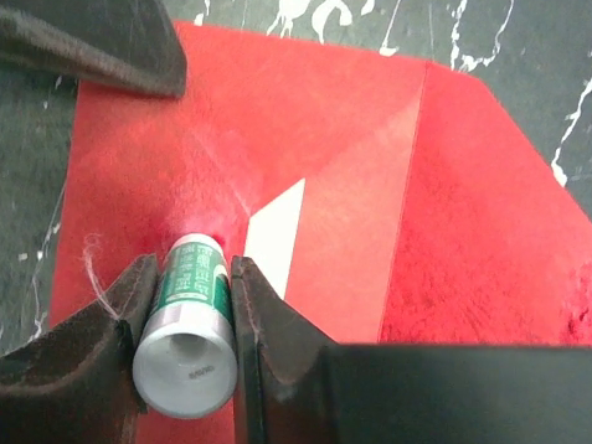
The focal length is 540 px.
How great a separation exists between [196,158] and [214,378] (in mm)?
82

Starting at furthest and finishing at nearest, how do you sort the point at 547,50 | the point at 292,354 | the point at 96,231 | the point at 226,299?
the point at 547,50 > the point at 96,231 > the point at 226,299 > the point at 292,354

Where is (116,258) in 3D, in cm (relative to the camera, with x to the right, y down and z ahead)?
(-5.8, 1.2, 16.6)

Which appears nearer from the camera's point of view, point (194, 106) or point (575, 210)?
point (194, 106)

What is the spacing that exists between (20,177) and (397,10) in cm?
13.3

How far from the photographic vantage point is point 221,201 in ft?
0.557

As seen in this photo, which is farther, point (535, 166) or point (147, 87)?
point (535, 166)

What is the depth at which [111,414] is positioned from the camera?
0.258 feet

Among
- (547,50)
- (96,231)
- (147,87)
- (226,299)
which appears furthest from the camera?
(547,50)

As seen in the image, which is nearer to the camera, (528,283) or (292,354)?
(292,354)

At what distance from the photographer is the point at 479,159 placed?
0.601ft

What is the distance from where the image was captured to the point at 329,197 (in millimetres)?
177

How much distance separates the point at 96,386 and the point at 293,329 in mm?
35

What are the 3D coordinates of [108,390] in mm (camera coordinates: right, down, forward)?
(-28, 25, 77)

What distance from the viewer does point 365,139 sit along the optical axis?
17.7cm

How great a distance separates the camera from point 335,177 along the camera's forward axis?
0.579 ft

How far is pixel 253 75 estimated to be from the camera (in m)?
0.168

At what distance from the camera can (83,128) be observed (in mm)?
161

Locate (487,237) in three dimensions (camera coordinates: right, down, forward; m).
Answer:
(0.061, 0.005, 0.183)

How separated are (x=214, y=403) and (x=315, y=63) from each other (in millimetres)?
111

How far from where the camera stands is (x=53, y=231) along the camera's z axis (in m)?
0.164

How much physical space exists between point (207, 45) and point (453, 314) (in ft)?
0.383
